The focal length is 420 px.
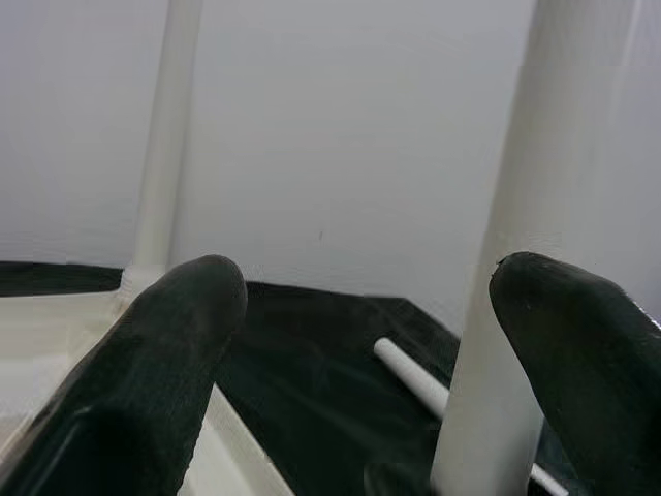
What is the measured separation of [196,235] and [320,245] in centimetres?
16.2

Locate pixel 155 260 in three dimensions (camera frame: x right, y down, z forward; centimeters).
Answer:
(-17.3, 1.7, 40.7)

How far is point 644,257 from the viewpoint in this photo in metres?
0.833

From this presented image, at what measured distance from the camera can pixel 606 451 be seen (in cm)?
6.5

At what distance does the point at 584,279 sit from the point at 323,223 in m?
0.487

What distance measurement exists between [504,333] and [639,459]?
0.039 meters

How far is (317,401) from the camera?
0.402 meters

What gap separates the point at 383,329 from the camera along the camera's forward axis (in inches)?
24.35

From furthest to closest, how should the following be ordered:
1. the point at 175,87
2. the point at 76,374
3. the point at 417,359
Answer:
the point at 417,359 > the point at 175,87 > the point at 76,374

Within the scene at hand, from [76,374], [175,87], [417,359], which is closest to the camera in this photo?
[76,374]

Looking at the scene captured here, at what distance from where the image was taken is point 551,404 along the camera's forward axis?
3.06 inches

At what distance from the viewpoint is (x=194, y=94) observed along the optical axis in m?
0.436

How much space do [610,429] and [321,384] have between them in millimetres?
391

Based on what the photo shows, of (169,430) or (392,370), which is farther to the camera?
(392,370)

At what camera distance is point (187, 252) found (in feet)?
1.583

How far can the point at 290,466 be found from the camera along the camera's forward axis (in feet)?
1.013

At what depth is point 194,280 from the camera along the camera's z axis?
8.1cm

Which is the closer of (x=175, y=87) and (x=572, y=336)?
(x=572, y=336)

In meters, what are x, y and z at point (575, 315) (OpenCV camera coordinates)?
(0.042, 0.013, 0.072)

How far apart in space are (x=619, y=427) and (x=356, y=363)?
44.7 cm

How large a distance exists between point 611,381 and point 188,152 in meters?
0.453

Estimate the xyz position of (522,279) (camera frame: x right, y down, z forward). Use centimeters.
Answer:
(4.1, 0.8, 9.0)

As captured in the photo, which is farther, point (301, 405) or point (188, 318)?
point (301, 405)
